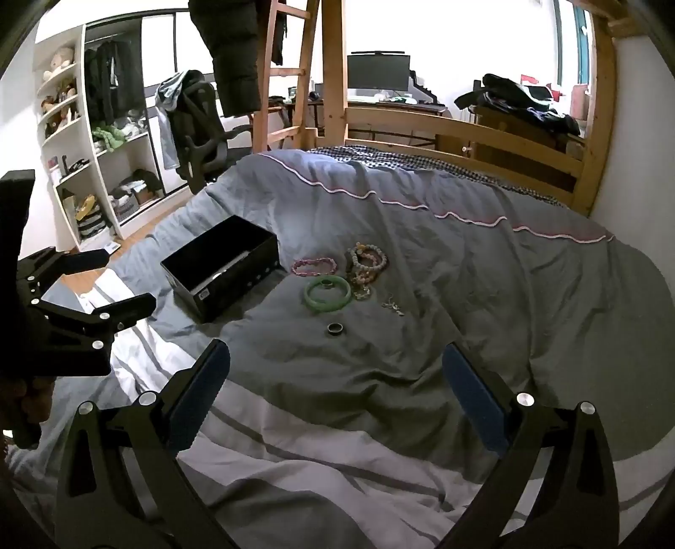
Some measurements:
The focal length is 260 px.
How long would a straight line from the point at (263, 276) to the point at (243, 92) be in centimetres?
Roughly 55.0 cm
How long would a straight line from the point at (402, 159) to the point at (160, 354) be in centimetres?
Roughly 95.7 cm
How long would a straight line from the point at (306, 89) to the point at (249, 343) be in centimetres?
Roughly 102.6 cm
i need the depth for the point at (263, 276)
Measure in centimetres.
Roughly 42.9 cm
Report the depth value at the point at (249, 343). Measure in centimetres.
Roughly 32.4 cm
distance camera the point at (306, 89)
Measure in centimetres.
Roughly 88.6 cm
